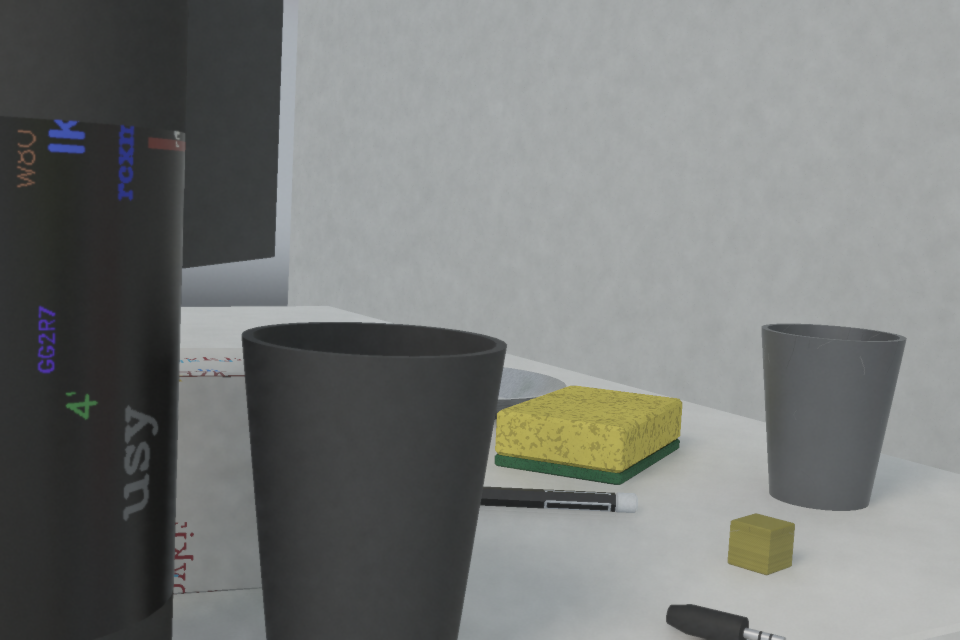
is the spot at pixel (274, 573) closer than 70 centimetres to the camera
Yes.
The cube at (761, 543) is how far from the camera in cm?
47.4 centimetres.
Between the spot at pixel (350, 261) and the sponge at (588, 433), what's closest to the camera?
The sponge at (588, 433).
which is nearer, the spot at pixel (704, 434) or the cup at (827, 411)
The cup at (827, 411).
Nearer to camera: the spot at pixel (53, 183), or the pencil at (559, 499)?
The spot at pixel (53, 183).
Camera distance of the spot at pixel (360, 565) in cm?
31.8 centimetres.
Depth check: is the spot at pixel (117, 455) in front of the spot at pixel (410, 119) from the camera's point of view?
Yes.
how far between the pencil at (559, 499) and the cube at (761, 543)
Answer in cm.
10.7 centimetres.
